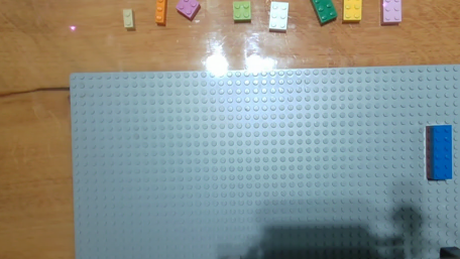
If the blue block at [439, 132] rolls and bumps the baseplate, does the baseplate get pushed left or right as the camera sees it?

Left

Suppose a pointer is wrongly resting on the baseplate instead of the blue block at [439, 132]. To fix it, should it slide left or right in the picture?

Right

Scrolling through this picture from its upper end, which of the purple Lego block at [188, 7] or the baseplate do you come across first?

The purple Lego block

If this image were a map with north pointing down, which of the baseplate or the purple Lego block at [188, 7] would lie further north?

The baseplate

